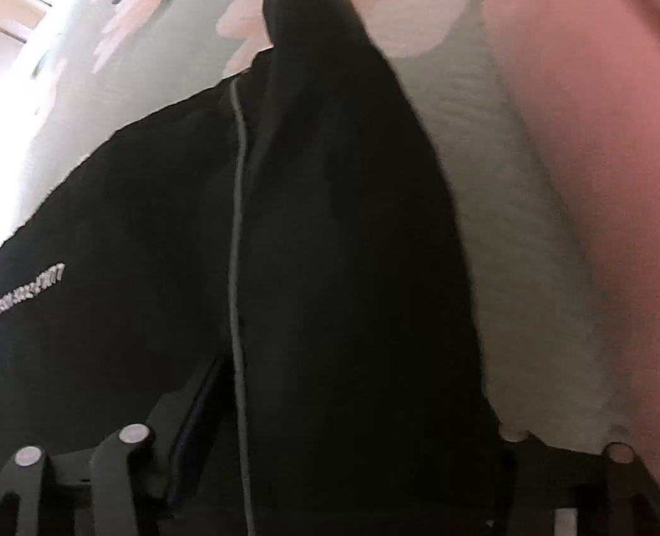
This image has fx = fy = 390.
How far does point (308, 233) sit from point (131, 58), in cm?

33.6 centimetres

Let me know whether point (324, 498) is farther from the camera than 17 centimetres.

Nope

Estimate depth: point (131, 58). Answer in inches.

12.2 inches

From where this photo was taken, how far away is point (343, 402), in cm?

9.9 centimetres

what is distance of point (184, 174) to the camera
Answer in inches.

6.5 inches

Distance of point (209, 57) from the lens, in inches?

9.4 inches

